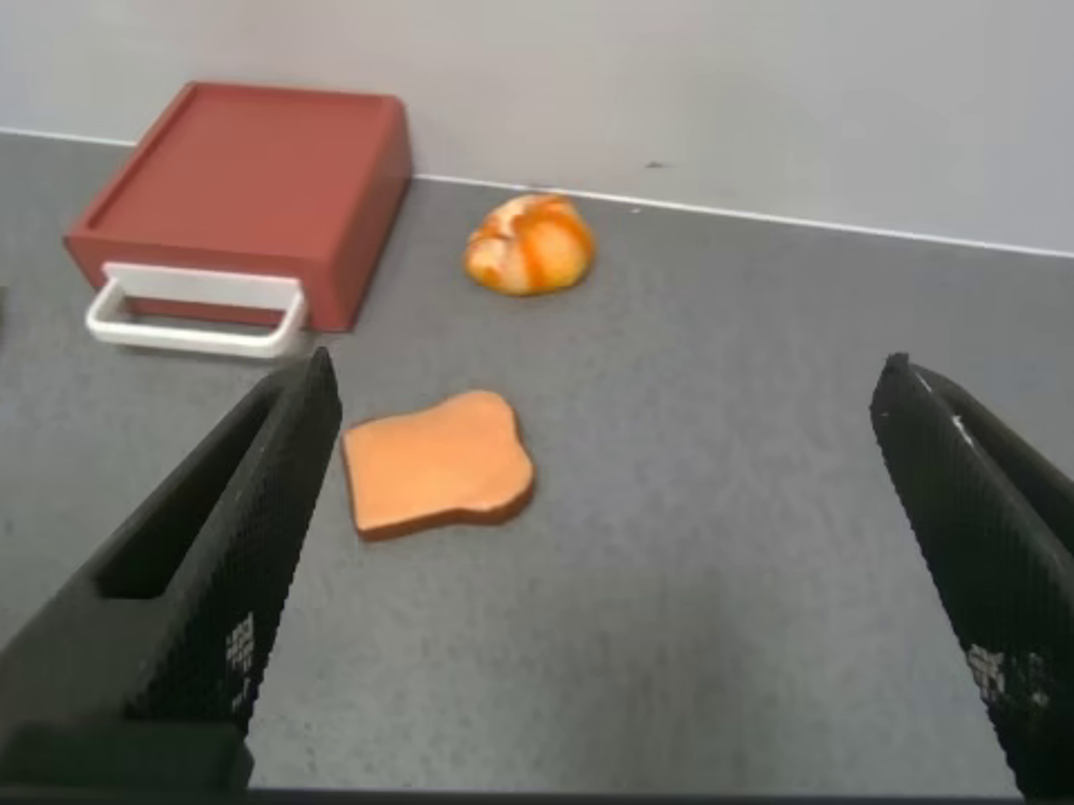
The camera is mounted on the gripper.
[request] Work out how far the handle seen at <135, 280> is from the camera's viewpoint. (Unit: cm) Reply in plain English.
[reply] Maybe 53 cm.
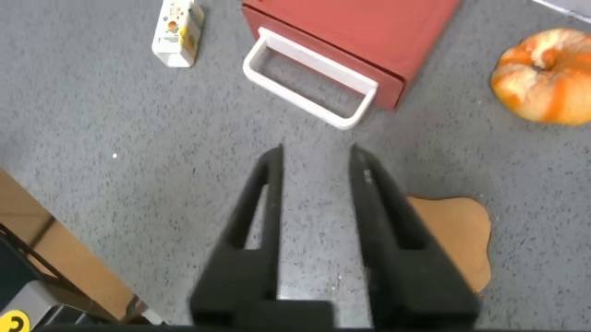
[request] Work out how far the handle seen at <271, 41> is from the camera's viewpoint. (Unit: cm) Reply in plain English.
[reply] Maybe 35 cm.
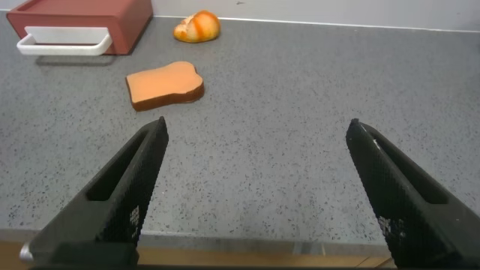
[request] Work out how far the handle seen at <43, 34> is from the camera's viewpoint. (Unit: cm) Reply in plain English.
[reply] Maybe 45 cm.
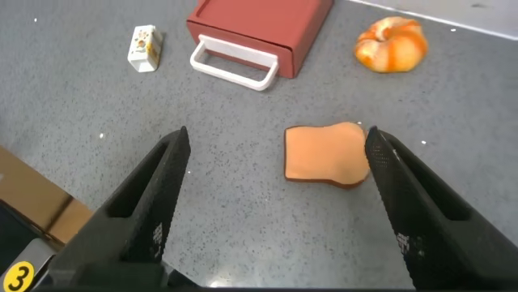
[request] Work out how far the handle seen at <232, 49> is from the camera's viewpoint. (Unit: cm) Reply in plain English.
[reply] Maybe 44 cm.
